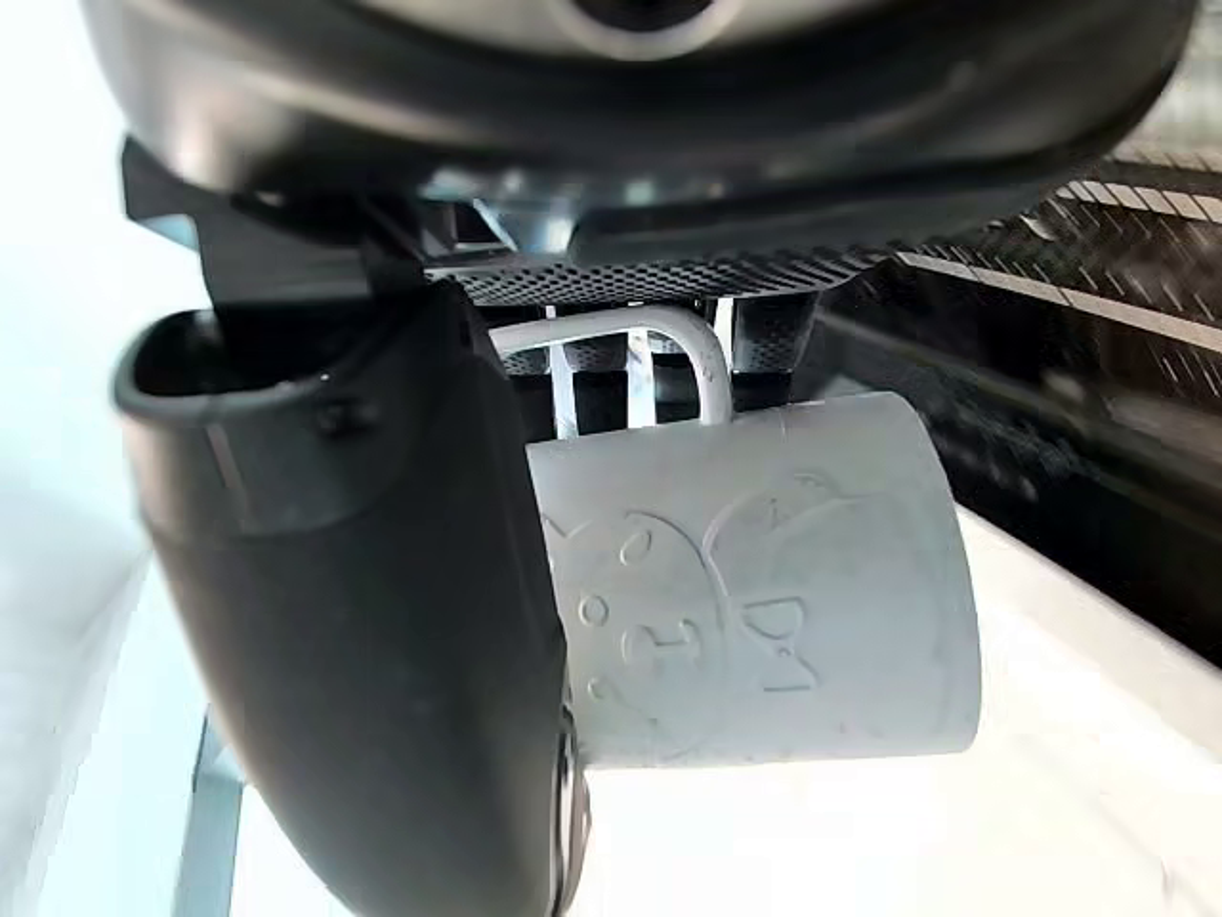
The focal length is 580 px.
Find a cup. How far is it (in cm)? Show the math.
Position in the image: (762, 595)
Endpoints: (735, 419), (786, 761)
Size in the image = √((786 − 735)² + (761 − 419)²) = 346 px
Physical size ≈ 5.7 cm
Distance from the camera = focal length × physical size ÷ size in the image = 580 × 5.7 ÷ 346 = 9.6 cm
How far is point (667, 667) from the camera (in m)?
0.092
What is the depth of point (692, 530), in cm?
9.5
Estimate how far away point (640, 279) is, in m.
0.081
